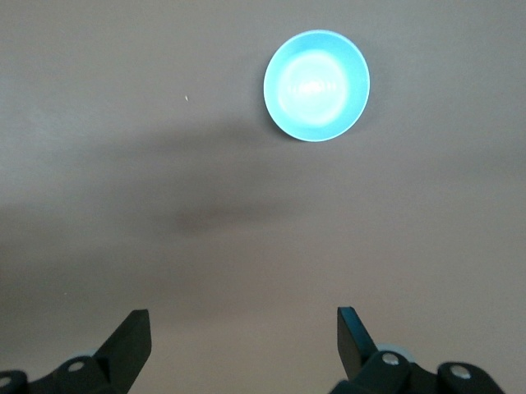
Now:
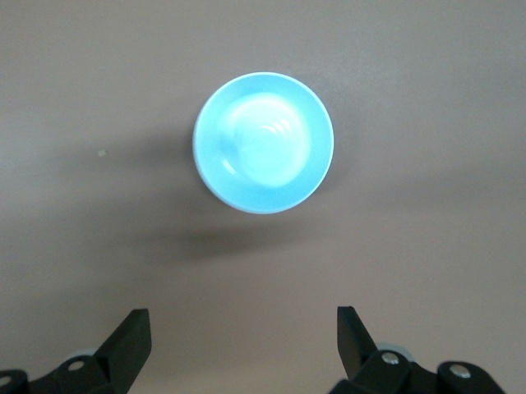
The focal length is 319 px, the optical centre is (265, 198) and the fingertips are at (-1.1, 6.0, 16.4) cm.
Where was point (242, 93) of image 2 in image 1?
[298, 49]
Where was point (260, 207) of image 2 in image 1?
[305, 138]
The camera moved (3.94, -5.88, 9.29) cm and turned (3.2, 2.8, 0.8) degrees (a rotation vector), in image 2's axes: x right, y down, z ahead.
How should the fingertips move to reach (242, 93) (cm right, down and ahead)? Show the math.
Match in image 1: (298, 49)
Lens distortion: small
Without the rotation = (298, 49) rotated by (-3.2, -2.8, -0.8) degrees = (280, 70)
Disparity in x = 280 - 242 = 38 px
Pixels from centre = 280 - 265 = 15 px
Depth = (focal length * move right - pixels from centre * move ahead) / disparity = (319 * 3.94 - 15 * 9.29) / 38 = (1256.86 - 139.35) / 38 = 1117.51 / 38 = 29.4 cm
Right of the camera = (x - centre x) * depth / focal length = (242 - 265) * 29.4 / 319 = -2.1 cm
Down from the camera = (y - centre y) * depth / focal length = (93 - 198) * 29.4 / 319 = -9.7 cm
From the fingertips = (right, down, depth) - fingertips = (-2.1, -9.7, 29.4) - (-1.1, 6.0, 16.4) = (-1.0, -15.7, 13.0) cm
Is that point where the fingertips would close? no
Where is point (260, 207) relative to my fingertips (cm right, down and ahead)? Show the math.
Match in image 1: (305, 138)
Lens distortion: small
Without the rotation = (305, 138) rotated by (-3.2, -2.8, -0.8) degrees = (288, 156)
Disparity in y = 156 - 207 = -51 px
Pixels from centre = 156 - 198 = -42 px
Depth = (focal length * move down - pixels from centre * move ahead) / disparity = (319 * (-5.88) - (-42) * 9.29) / (-51) = (-1875.72 - (-390.18)) / (-51) = -1485.54 / (-51) = 29.1 cm
Right of the camera = (x - centre x) * depth / focal length = (260 - 265) * 29.1 / 319 = -0.5 cm
Down from the camera = (y - centre y) * depth / focal length = (207 - 198) * 29.1 / 319 = 0.8 cm
From the fingertips = (right, down, depth) - fingertips = (-0.5, 0.8, 29.1) - (-1.1, 6.0, 16.4) = (0.6, -5.2, 12.7) cm
Is that point where the fingertips would close? no
